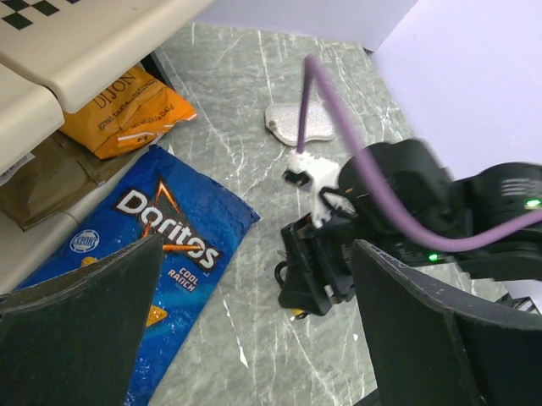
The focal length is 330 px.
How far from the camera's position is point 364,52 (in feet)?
2.88

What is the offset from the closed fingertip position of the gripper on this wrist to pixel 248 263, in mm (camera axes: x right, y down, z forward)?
(-24, 64, 315)

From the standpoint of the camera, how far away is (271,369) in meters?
0.41

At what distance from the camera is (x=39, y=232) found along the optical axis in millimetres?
343

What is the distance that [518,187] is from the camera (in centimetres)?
23.6

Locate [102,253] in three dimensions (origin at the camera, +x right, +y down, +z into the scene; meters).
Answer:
(-0.176, 0.051, 0.346)

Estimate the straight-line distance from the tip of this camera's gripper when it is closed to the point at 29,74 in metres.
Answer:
0.18

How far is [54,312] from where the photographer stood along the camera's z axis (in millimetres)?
75

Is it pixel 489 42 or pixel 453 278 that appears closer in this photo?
pixel 453 278

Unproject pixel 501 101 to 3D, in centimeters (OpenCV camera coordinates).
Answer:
(48.5, -21.8, 68.5)

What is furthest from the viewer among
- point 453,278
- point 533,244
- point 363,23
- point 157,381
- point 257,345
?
point 363,23

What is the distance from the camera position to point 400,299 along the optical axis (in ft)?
0.30

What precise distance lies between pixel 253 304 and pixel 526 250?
0.31 metres

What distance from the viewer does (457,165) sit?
782mm

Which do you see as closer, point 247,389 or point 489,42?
point 247,389

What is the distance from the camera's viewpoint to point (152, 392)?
0.34 meters

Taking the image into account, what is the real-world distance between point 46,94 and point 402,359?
0.23 metres

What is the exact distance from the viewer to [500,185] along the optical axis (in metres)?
0.24

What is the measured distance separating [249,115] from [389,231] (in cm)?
39.3

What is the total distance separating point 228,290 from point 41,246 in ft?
0.71

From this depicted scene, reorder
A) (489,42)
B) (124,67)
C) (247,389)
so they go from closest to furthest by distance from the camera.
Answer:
1. (124,67)
2. (247,389)
3. (489,42)

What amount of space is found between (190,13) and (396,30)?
28.61 inches

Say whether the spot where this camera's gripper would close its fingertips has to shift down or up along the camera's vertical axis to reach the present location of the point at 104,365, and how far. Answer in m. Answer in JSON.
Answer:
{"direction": "down", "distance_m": 0.030}

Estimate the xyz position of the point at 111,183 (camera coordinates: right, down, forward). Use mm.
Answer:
(-193, -26, 402)

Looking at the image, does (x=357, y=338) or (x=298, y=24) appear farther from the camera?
(x=298, y=24)

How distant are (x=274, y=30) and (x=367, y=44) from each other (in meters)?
0.29

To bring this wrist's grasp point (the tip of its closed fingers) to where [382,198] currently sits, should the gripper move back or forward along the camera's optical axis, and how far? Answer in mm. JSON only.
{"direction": "forward", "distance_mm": 87}
